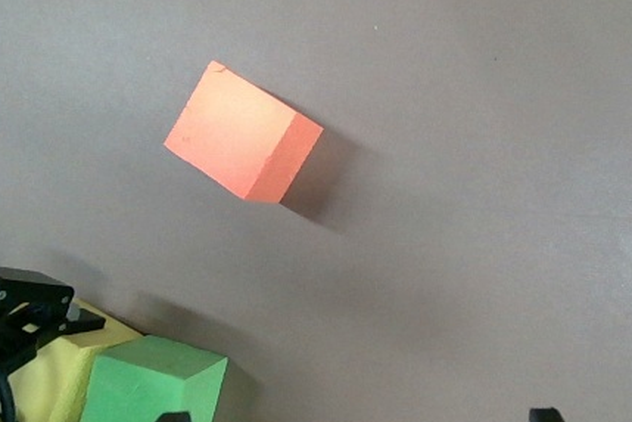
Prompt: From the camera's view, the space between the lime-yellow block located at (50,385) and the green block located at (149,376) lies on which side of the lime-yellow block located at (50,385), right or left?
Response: right

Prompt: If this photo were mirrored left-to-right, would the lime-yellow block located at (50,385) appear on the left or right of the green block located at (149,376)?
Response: right

